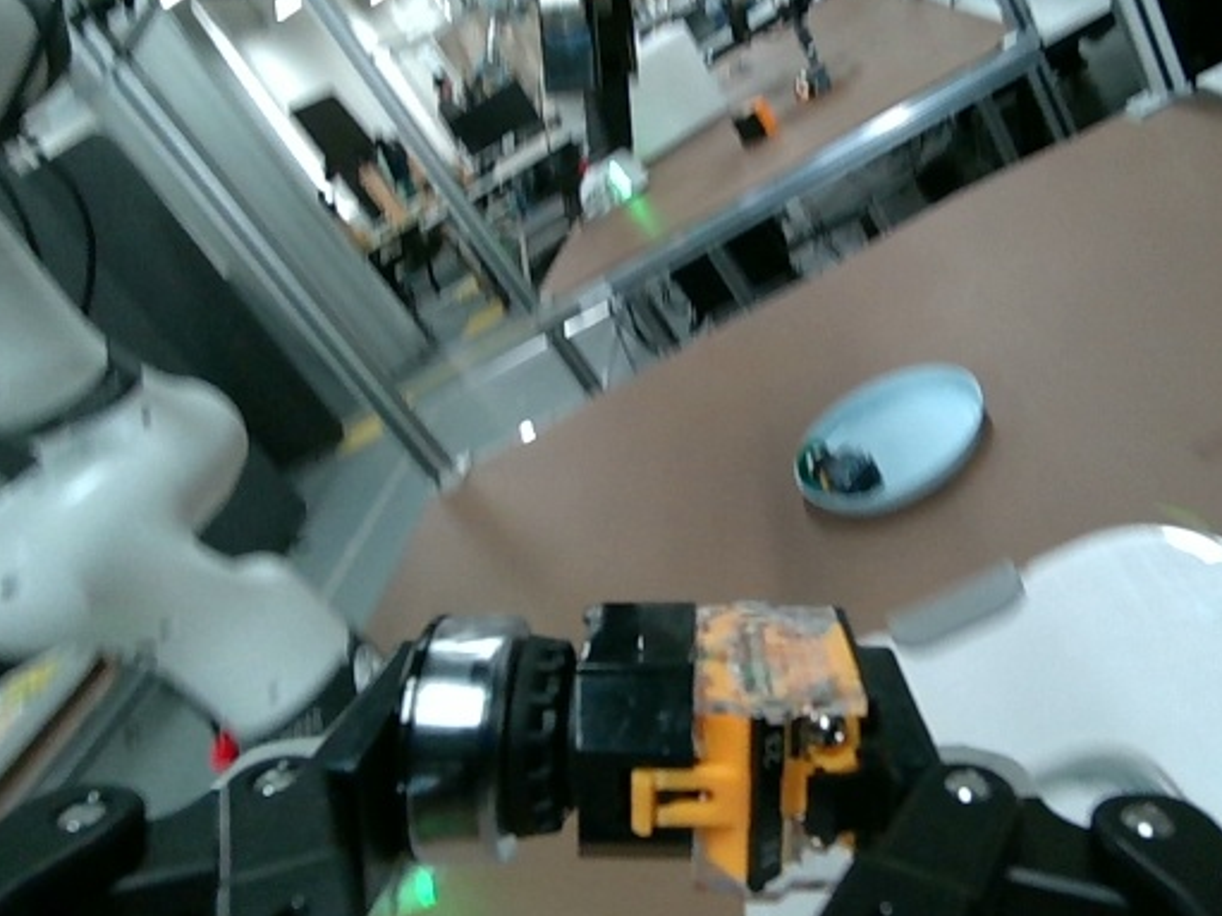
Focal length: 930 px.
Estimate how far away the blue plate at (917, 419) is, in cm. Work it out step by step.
Actual size ≈ 18.4 cm
Edges: (799, 488), (981, 397)
Apparent size = √((981 − 799)² + (488 − 397)²) = 203 px
Distance = focal length × actual size / apparent size = 930 × 18.4 / 203 = 84.3 cm
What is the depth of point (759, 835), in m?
0.123
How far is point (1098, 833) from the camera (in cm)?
10.2
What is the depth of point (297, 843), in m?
0.101
